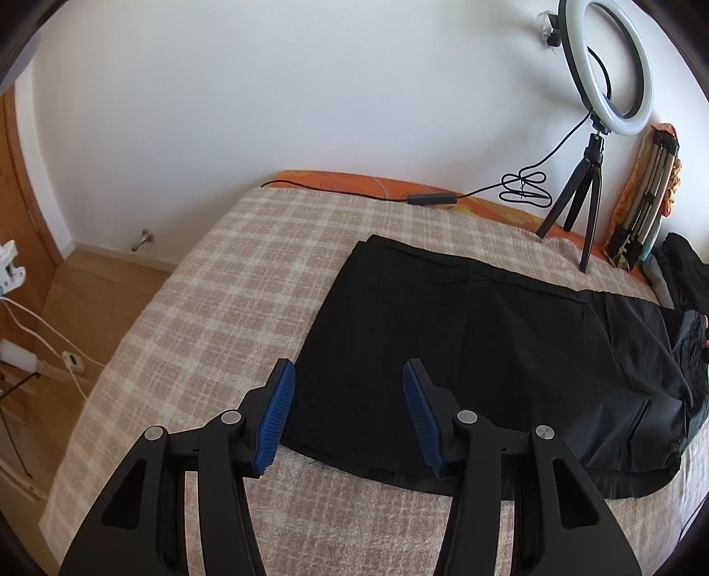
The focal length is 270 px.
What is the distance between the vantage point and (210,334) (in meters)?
0.191

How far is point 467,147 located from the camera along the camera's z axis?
35.1cm

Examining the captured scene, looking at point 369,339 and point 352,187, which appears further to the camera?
point 352,187

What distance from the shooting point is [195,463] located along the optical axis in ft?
0.199

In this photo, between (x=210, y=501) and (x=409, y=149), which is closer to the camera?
(x=210, y=501)

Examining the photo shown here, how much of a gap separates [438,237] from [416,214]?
0.052 meters

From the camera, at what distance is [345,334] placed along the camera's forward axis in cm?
19.5

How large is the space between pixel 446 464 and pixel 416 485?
0.088m

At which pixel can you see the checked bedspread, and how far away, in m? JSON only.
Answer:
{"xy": [221, 275], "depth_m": 0.237}

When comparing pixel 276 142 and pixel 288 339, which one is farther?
pixel 276 142

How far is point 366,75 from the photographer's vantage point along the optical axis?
30.6cm

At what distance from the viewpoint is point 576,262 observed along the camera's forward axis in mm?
294

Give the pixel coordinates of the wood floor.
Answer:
(89,301)

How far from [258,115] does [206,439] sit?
48.0cm

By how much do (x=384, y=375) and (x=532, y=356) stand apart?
128mm

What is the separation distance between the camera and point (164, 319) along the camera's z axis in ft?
0.650

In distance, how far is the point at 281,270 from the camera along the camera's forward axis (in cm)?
24.4

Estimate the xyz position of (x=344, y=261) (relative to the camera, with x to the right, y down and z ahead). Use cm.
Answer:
(-0.4, -3.0, 25.6)

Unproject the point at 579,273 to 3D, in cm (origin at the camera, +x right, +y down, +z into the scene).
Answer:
(31.7, -2.8, 27.5)
